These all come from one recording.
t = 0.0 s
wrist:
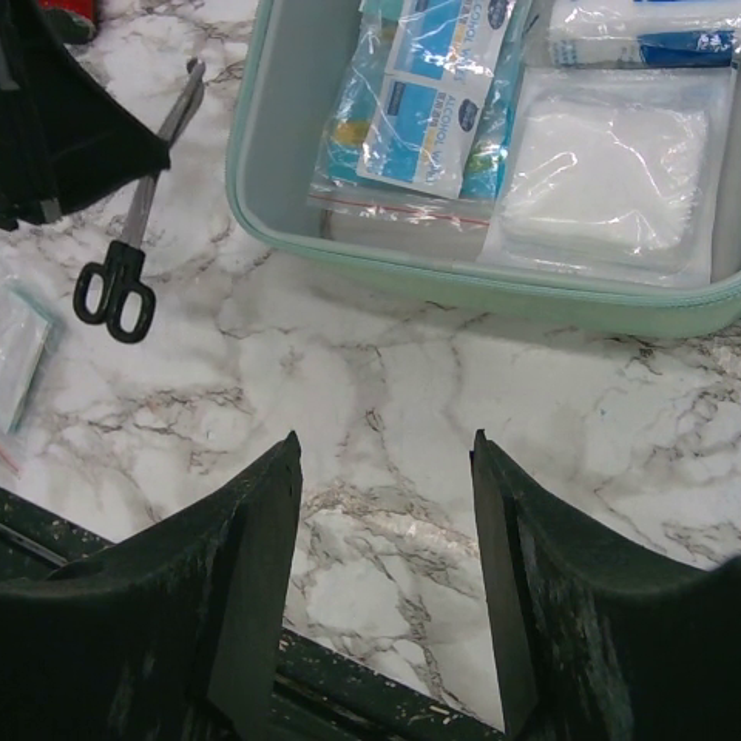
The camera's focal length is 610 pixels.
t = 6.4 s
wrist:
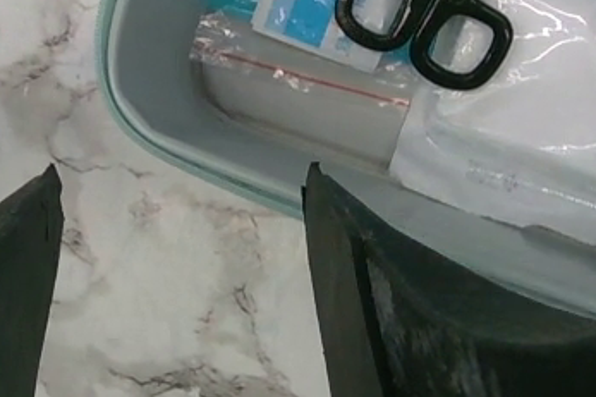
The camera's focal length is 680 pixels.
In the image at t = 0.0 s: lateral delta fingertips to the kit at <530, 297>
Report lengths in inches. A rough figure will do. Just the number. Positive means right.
2
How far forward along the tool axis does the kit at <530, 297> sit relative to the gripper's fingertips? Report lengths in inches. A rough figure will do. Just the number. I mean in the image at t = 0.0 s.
3
